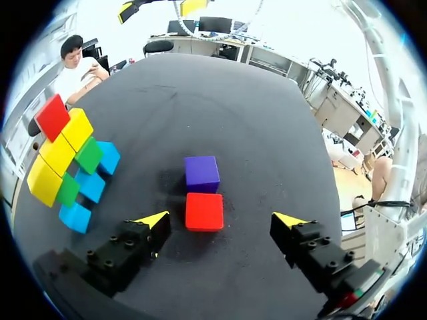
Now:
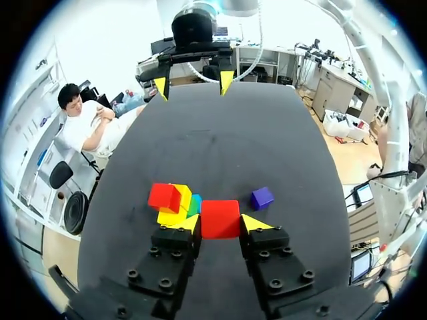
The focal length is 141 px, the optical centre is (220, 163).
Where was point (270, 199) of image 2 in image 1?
[215, 178]
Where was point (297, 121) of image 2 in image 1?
[291, 106]
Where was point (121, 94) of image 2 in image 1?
[124, 61]
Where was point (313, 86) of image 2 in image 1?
[316, 104]
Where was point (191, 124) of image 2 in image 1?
[161, 80]
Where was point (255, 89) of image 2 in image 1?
[252, 70]
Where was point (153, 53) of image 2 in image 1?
[168, 31]
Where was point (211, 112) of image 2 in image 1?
[189, 74]
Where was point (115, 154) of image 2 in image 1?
[79, 100]
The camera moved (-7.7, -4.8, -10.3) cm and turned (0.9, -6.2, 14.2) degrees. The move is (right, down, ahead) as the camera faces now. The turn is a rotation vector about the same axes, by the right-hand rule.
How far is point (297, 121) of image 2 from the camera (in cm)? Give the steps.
Match in image 1: (291, 106)
Lens distortion: too large to triangulate
Estimated depth ≈ 39.9 cm
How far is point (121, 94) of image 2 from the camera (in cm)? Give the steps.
Match in image 1: (124, 61)
Lens distortion: too large to triangulate
Estimated depth ≈ 172.3 cm
